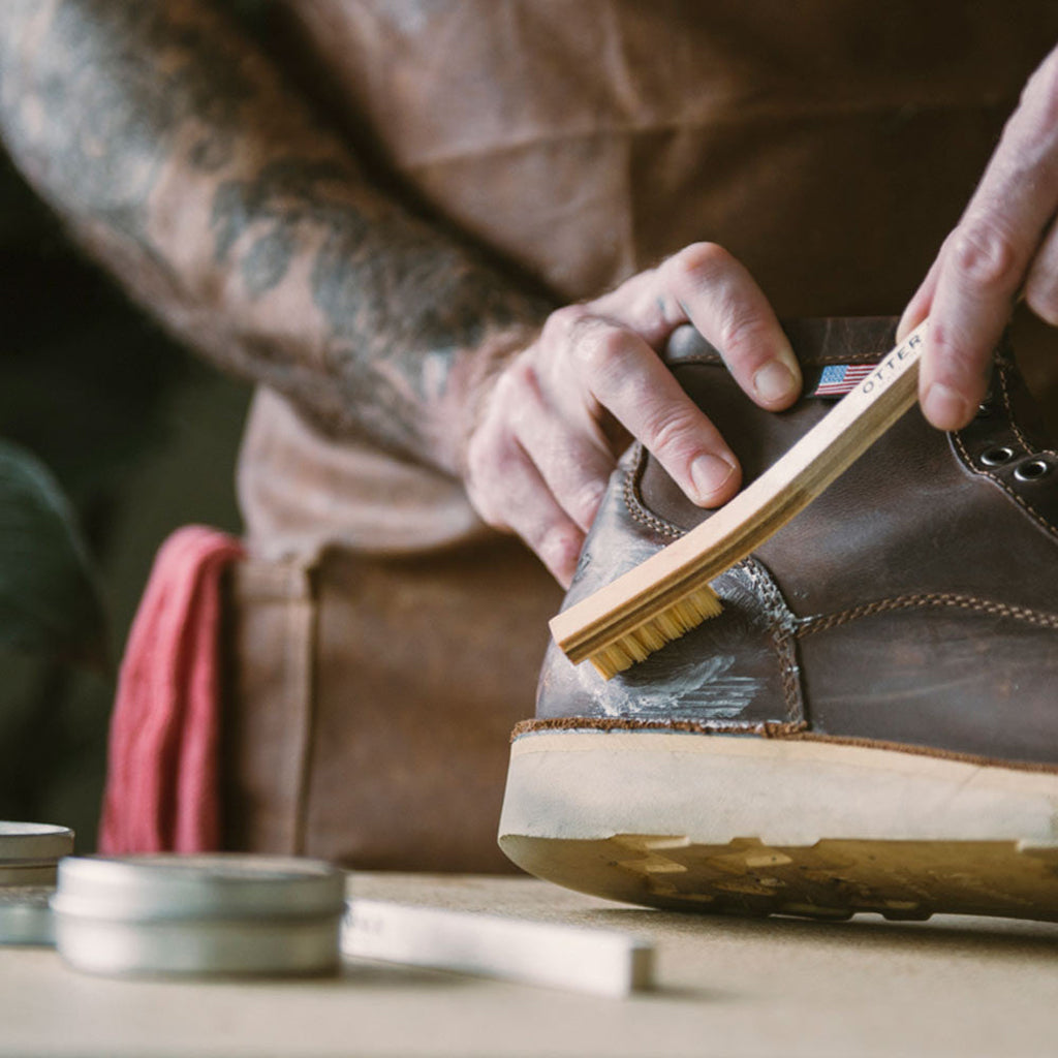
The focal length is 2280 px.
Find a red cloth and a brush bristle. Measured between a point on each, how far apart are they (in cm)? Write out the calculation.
Red cloth: pixel (169, 707), depth ≈ 97.0 cm
Brush bristle: pixel (657, 631), depth ≈ 66.6 cm
Difference across the image ≈ 19.6 cm
Depth difference = 97.0 - 66.6 = 30.4 cm
Straight-line distance = √(difference across the image² + depth difference²) = √(19.6² + 30.4²) = 36.2 cm
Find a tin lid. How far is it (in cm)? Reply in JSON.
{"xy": [198, 887], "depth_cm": 50.5}
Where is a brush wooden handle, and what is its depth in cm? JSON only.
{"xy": [747, 511], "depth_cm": 65.7}
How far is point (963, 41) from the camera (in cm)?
89.3
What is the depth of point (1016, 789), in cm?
59.8
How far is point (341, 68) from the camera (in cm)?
98.1
